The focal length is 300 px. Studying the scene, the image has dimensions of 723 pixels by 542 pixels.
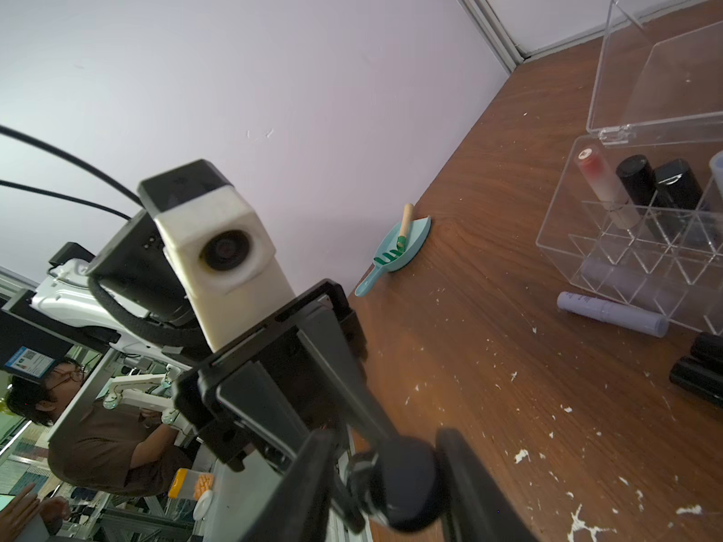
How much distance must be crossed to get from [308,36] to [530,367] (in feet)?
2.174

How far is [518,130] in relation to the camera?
1.814ft

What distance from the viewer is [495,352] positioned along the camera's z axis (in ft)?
1.140

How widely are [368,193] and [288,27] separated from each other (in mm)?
337

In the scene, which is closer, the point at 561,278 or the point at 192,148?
the point at 561,278

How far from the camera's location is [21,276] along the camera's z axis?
60.8cm

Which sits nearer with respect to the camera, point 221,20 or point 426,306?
point 426,306

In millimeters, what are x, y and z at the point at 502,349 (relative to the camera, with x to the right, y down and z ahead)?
(162, 84, 343)

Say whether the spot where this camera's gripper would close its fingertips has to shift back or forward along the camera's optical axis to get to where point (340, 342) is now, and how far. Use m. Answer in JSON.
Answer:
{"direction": "forward", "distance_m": 0.057}

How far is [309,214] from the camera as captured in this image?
703 millimetres

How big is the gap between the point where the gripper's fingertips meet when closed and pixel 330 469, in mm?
16

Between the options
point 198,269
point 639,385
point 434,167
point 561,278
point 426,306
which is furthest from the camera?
point 434,167

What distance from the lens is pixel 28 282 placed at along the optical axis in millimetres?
613

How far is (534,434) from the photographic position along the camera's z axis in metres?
0.271

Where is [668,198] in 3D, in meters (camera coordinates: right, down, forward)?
(0.229, -0.051, 0.219)

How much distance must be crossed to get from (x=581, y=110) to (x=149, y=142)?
0.747 meters

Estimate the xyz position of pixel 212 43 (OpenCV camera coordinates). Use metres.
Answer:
(-0.275, -0.393, 0.566)

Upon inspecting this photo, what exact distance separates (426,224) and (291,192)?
0.999ft

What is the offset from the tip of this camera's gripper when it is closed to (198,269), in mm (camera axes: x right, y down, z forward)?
(-66, -51, 24)

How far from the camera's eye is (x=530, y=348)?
317 mm

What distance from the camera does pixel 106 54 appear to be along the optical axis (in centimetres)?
53.6

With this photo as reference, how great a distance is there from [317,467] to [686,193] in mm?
298

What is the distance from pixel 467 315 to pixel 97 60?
0.732 m

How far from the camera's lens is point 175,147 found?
0.603 meters

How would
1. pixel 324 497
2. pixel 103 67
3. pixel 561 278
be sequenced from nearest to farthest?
1. pixel 324 497
2. pixel 561 278
3. pixel 103 67

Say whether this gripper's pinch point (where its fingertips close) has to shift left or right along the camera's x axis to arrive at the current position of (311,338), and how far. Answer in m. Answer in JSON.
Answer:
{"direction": "left", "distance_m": 0.028}

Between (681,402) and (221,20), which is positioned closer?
(681,402)
